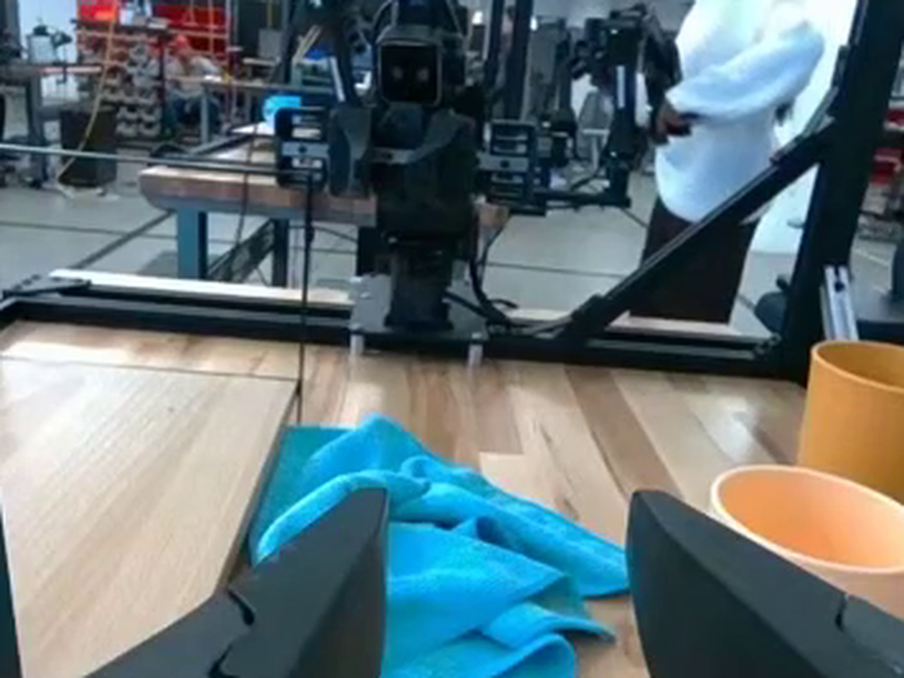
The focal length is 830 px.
On a centred gripper, which side is a bumper pad against the cup least needed, left or right?
Options: right | left
-> left
Drag the cup horizontally toward the nearest side edge of the frame. Which of its sides is at the front, left or right?
Options: left | right
-> right
